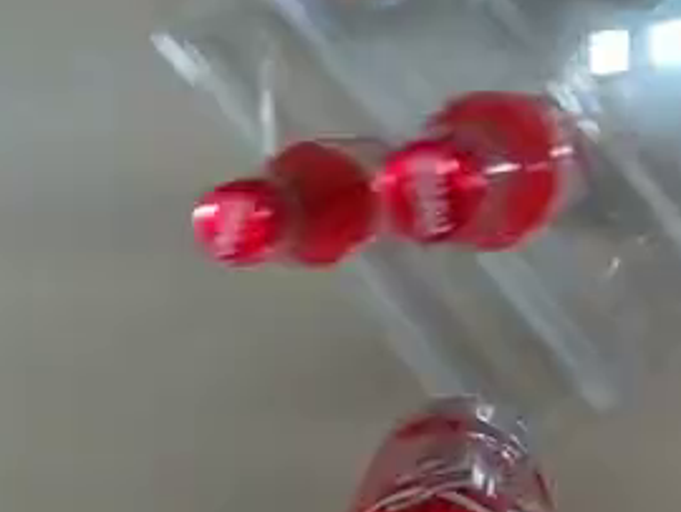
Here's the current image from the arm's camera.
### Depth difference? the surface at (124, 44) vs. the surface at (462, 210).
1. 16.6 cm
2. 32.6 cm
2.

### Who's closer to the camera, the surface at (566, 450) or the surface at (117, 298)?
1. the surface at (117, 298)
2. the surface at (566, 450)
2.

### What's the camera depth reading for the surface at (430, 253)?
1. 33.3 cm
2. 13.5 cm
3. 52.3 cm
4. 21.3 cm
3.

